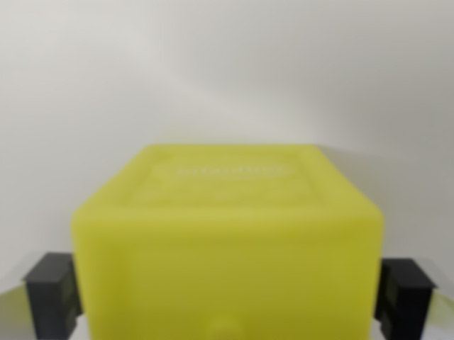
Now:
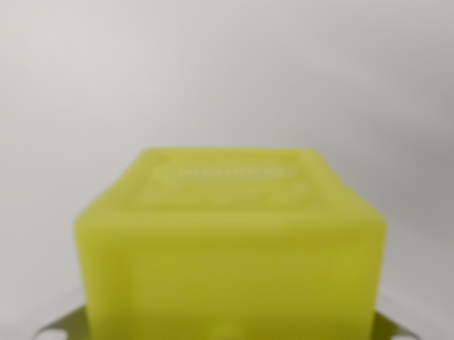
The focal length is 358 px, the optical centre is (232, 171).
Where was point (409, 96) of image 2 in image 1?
out of view
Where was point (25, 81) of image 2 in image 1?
out of view
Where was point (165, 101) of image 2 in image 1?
[26, 166]
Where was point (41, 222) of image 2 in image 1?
out of view
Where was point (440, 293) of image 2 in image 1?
out of view
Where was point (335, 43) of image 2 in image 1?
out of view
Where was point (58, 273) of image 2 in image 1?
out of view
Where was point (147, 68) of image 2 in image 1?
out of view
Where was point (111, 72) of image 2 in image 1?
out of view
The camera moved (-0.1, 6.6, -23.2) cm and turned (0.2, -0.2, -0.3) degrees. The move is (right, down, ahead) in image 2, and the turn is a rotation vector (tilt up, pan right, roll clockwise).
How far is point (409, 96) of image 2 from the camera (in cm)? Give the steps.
Match in image 1: out of view, so can't triangulate
Estimated depth ≈ 34.2 cm
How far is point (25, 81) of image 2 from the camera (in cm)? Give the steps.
Match in image 1: out of view, so can't triangulate
Estimated depth ≈ 34.4 cm
